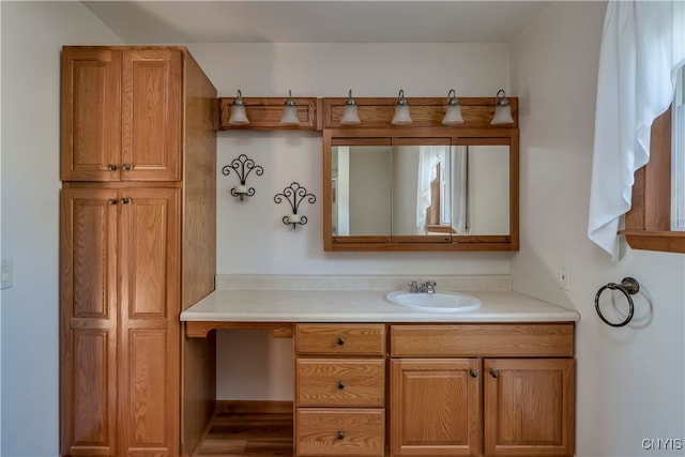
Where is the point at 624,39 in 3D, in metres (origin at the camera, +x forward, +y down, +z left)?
(1.28, -0.72, -1.08)

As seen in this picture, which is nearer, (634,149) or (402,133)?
(634,149)

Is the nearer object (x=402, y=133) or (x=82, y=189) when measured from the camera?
(x=82, y=189)

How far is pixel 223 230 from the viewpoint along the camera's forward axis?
2.27 m

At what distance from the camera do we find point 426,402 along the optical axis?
167cm

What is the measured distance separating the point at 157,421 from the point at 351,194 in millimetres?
1628

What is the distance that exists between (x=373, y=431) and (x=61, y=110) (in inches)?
87.9

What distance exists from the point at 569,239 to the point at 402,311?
927 mm

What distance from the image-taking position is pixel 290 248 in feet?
7.49

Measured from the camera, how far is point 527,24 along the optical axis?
202 centimetres

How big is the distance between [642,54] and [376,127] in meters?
1.30

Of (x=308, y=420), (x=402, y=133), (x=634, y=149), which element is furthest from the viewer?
(x=402, y=133)

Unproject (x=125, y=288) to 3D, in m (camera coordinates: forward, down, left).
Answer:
(1.68, 0.30, 1.09)

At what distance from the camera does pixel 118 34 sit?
6.97ft

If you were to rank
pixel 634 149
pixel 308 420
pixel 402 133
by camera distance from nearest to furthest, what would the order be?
pixel 634 149 < pixel 308 420 < pixel 402 133

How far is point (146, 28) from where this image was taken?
6.78 feet

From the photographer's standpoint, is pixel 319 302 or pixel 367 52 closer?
pixel 319 302

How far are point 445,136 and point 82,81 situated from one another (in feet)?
6.69

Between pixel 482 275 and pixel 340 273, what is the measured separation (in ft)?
3.13

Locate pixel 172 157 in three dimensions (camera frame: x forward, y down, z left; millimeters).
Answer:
(1688, -356, 854)

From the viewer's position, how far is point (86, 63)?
167 centimetres

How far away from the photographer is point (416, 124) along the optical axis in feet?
7.14

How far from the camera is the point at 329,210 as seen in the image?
218 cm
